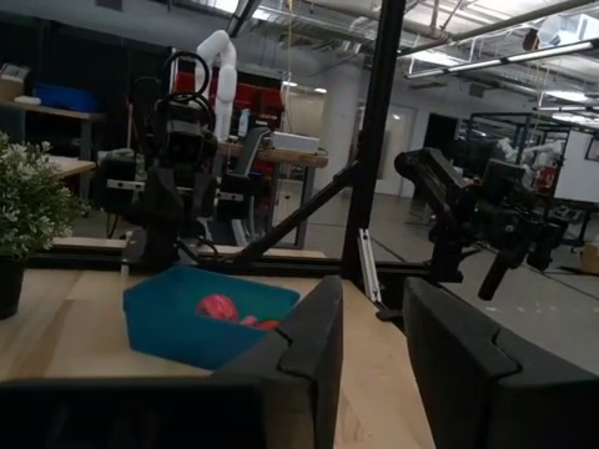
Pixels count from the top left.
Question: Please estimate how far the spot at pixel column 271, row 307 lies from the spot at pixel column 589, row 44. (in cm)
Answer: 459.8cm

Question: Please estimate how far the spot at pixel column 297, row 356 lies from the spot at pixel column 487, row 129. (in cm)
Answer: 551.4cm

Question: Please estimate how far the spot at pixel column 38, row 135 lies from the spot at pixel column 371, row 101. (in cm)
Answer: 457.3cm

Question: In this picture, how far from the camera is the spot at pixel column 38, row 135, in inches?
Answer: 170.3in

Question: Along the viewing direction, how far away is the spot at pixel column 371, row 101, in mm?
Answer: 751mm

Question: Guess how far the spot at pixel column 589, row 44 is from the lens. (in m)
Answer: 3.654m

